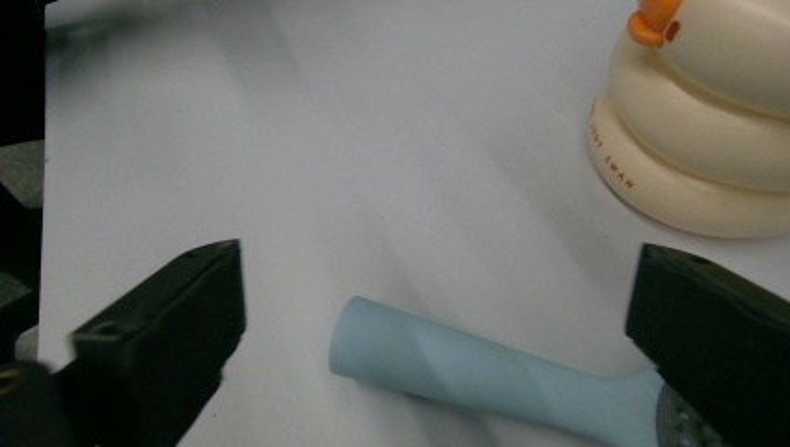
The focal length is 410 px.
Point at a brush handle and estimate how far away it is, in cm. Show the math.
Pixel: (466, 367)
Edges: (334, 335), (655, 412)
Apparent span = sqrt((655 - 334)^2 + (412 - 335)^2) = 330 px
Actual span ≈ 11.0 cm
Depth = focal length * actual span / apparent span = 410 * 11.0 / 330 = 13.7 cm
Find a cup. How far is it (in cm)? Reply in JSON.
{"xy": [708, 148], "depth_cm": 13.8}
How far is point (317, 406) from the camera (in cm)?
16.0
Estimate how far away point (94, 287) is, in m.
0.203
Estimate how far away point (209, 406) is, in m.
0.165
